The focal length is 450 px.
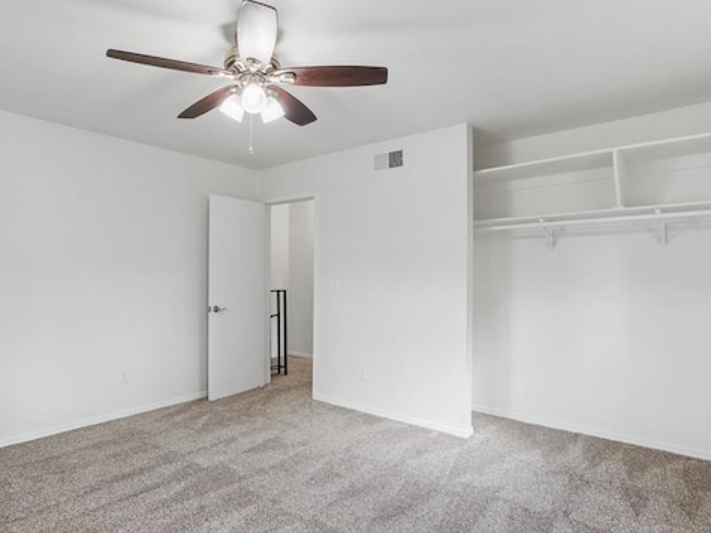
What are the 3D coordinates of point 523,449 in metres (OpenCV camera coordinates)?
(1.20, 1.33, 3.41)

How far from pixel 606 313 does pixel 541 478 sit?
1.45m

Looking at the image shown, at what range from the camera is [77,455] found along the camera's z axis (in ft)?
9.74

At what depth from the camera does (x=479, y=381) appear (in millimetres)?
4290

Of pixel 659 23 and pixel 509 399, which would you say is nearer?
pixel 659 23

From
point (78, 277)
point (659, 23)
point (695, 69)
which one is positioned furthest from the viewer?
point (78, 277)

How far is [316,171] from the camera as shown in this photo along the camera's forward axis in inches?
181

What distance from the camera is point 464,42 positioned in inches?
96.0

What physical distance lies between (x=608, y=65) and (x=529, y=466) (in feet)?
8.27

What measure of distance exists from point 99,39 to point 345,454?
296 centimetres

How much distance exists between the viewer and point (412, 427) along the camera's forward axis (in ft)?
12.6

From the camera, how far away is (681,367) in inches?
136

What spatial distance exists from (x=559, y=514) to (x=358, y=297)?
2308 millimetres

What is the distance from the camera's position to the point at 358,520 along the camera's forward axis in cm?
236

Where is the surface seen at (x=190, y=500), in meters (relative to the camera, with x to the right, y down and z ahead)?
(-0.93, 1.32, 2.45)

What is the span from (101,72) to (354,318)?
2830mm

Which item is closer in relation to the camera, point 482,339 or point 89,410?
point 89,410

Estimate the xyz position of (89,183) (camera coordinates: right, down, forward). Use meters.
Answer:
(-2.25, -0.70, 3.62)

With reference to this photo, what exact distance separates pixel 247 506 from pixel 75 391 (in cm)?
204

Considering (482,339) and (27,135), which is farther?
(482,339)

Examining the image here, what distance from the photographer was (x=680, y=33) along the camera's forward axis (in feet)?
8.03

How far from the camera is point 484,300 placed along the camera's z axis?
168 inches

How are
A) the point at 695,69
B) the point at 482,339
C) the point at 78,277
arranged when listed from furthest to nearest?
the point at 482,339, the point at 78,277, the point at 695,69
